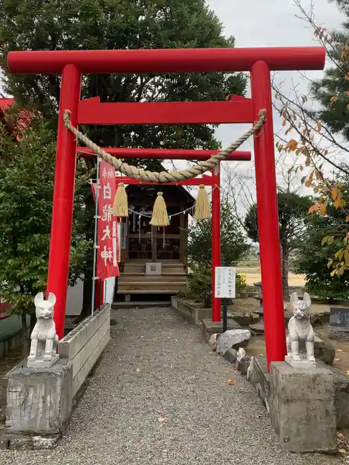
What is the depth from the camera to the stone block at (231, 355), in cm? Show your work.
Edges: (231, 348), (231, 363)
Real size across the line of sight ~ 24.3 cm
Apparent size = 363 - 348 = 15 px
Focal length ~ 370 px
Depth = focal length * real size / apparent size = 370 * 24.3 / 15 = 599.4 cm
